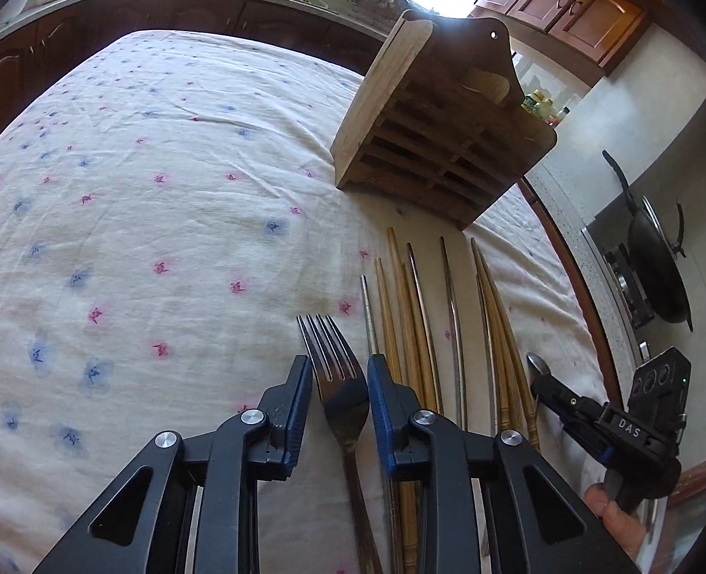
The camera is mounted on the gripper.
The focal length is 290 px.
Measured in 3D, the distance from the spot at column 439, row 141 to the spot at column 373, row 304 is 0.123 m.
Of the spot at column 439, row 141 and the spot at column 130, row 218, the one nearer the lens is the spot at column 130, row 218.
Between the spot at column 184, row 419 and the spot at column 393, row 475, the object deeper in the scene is the spot at column 184, row 419.
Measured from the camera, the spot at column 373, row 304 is 0.164 m away.
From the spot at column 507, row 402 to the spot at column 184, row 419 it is 0.198 m.
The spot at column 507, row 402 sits 0.177 m from the camera.
